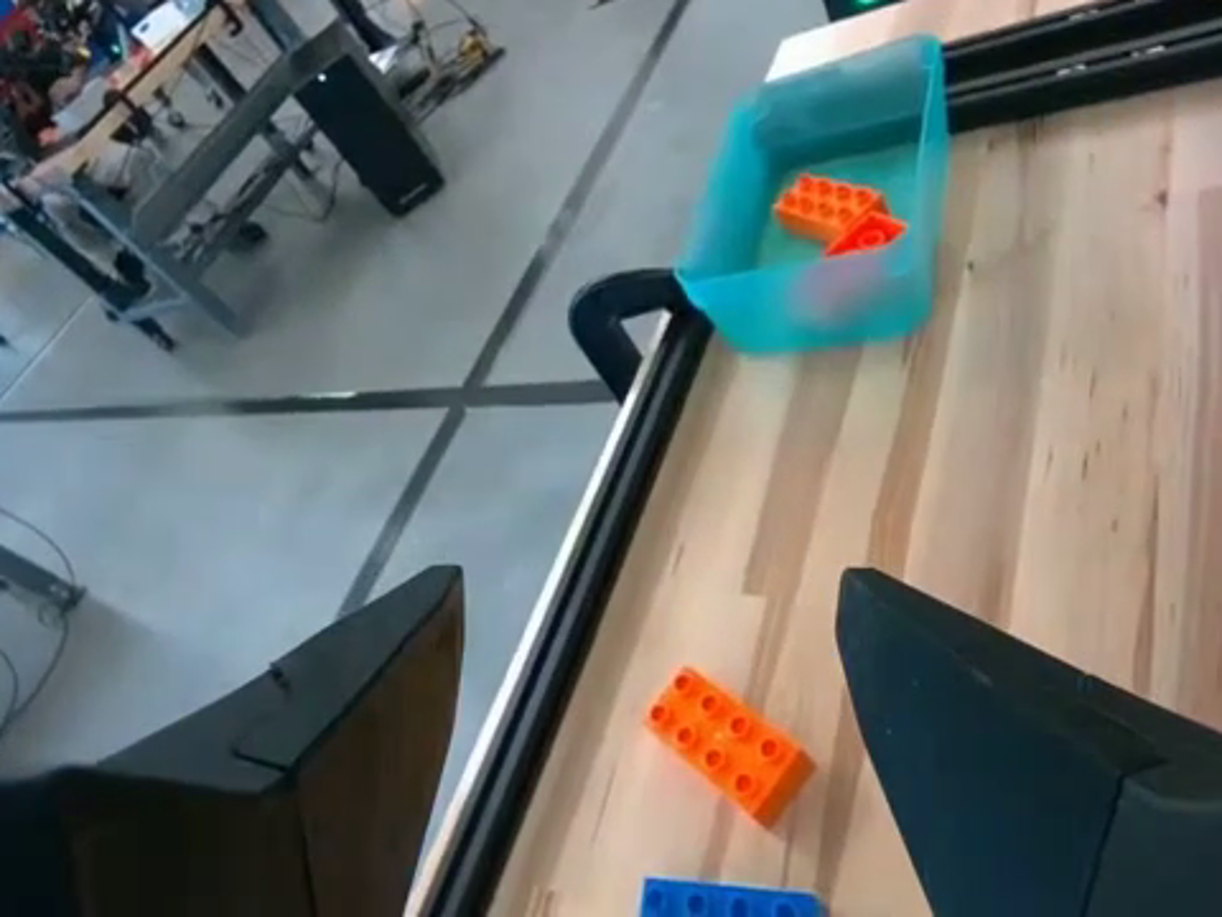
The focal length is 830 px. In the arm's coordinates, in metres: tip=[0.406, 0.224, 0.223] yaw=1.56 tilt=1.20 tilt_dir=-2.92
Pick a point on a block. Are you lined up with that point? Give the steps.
Block: pixel (752, 762)
Where the gripper would land if lowered vertically: below the picture
Offset right in the picture ≈ -0.063 m
Offset up in the picture ≈ 0.076 m
Picture right, in the arm's axes = (cos(yaw), sin(yaw)) = (cos(1.56), sin(1.56)) = (0.011, 1.000)
Picture up, in the arm's axes = (-sin(yaw), cos(yaw)) = (-1.000, 0.011)
Move = offset right * picture right + offset up * picture up = -0.063 * (0.011, 1.000) + 0.076 * (-1.000, 0.011) = (-0.077, -0.062) m
Goal = tip + move = (0.406, 0.224) + (-0.077, -0.062) = (0.329, 0.162) m
Length of the move = sqrt((-0.077)^2 + (-0.062)^2) = 0.099 m
Lined up (within 0.02 m)? 0.099 >= 0.02, so no
